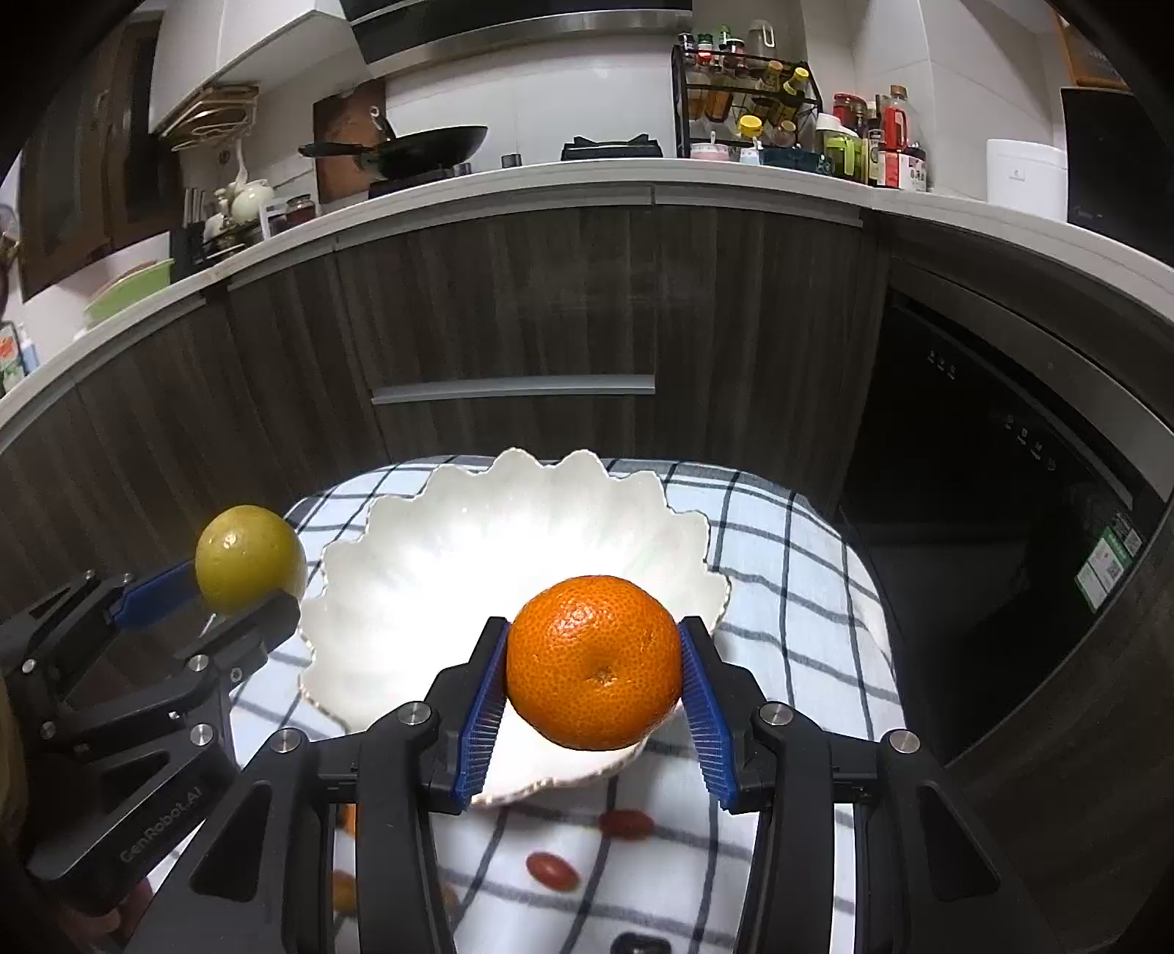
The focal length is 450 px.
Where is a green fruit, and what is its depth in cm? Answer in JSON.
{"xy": [250, 557], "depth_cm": 12.1}
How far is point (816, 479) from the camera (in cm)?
87.8
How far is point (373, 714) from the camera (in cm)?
23.8
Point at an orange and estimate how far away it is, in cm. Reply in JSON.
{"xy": [593, 660], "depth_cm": 9.6}
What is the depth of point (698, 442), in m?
0.86
